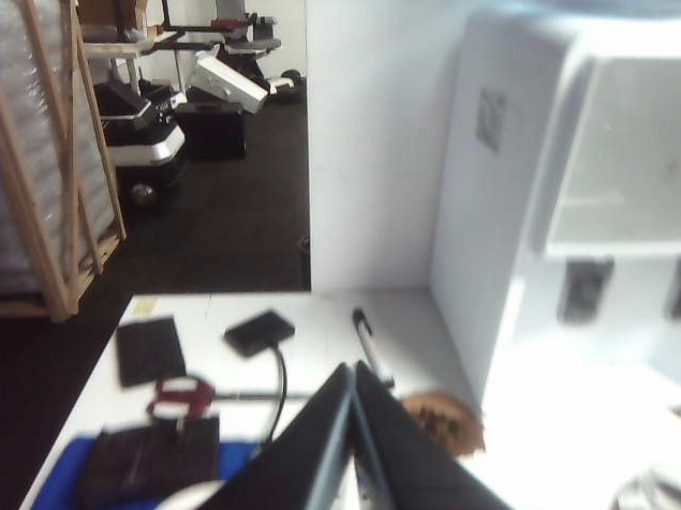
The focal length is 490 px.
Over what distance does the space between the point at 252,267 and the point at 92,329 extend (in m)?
0.734

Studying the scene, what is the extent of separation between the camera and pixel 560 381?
0.546 meters

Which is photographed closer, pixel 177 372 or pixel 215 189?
pixel 177 372

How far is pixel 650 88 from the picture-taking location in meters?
0.315

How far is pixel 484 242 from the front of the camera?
49.3 centimetres

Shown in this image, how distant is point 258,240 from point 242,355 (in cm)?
199.0

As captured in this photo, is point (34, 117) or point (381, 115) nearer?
point (381, 115)

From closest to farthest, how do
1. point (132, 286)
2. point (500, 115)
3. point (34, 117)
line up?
point (500, 115), point (34, 117), point (132, 286)

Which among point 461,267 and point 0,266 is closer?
point 461,267

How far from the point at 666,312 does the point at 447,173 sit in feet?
0.937

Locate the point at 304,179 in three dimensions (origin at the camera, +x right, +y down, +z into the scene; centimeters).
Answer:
(-24.8, -51.6, 332.5)

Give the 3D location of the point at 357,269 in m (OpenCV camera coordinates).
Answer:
(0.026, 0.022, 0.721)

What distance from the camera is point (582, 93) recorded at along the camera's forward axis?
0.320 metres

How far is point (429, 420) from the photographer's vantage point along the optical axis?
525mm

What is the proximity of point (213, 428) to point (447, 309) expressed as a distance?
33.2cm

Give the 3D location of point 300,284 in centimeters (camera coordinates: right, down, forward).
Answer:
(-18.0, 13.4, 221.0)

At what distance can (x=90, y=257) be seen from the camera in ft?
7.252

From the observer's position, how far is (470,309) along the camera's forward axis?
544 mm

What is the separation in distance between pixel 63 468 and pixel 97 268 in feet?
6.456

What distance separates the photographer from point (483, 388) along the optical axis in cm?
50.8

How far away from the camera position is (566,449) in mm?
494

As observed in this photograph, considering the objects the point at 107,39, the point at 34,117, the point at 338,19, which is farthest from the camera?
the point at 107,39

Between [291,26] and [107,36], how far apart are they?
3297mm
